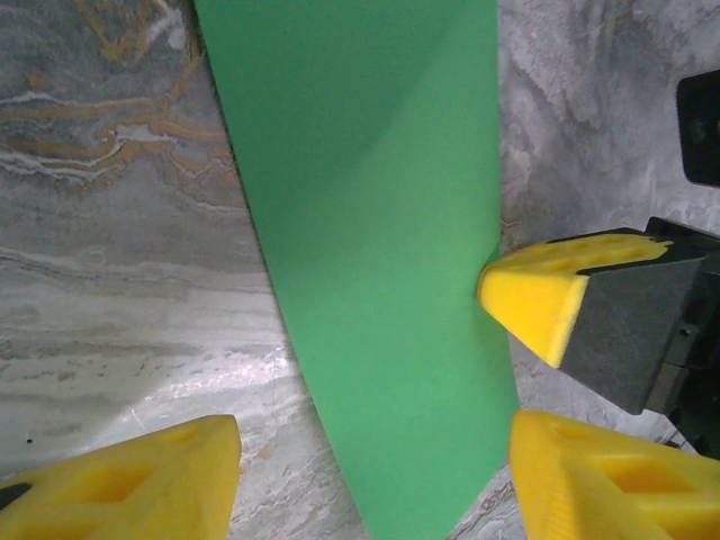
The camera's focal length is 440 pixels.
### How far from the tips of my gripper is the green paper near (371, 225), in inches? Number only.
2.6

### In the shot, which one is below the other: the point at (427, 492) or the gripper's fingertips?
the point at (427, 492)

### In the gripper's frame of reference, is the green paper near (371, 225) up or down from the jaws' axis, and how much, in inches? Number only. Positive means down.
-1.0

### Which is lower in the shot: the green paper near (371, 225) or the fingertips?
the fingertips

